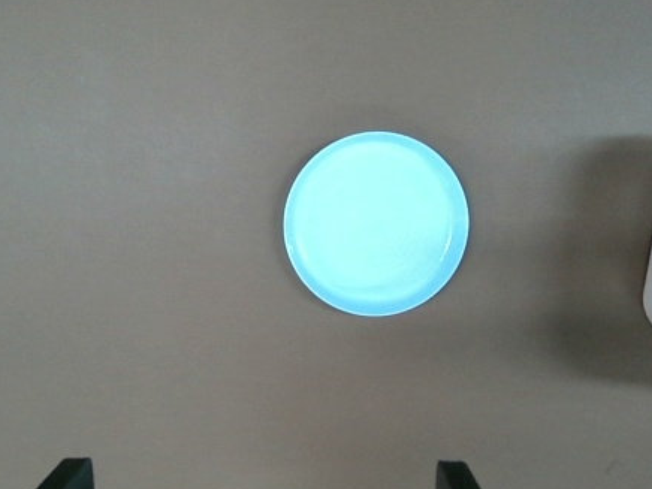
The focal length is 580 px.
[request] I'd like the distance from the camera to point (220, 379). Report lengths in mm. Roughly is fine.
[reply] 619 millimetres
[request] I'd like the distance from the camera to point (476, 156). Report lengths in mm. Roughly is fine.
[reply] 601 millimetres
[request] I'd like the distance from the camera to point (512, 141). Report lengths in mm. Roughly is fine.
[reply] 601 millimetres
[request] I'd like the distance from the camera to point (364, 257). Report lengths in mm. Roughly is fine.
[reply] 604 millimetres
[request] I'd like the distance from the camera to point (645, 248). Report lengths in mm. Roughly is fine.
[reply] 612 millimetres
[request] I'd like the distance from the camera to point (39, 287). Report lengths in mm. Roughly is fine.
[reply] 606 millimetres
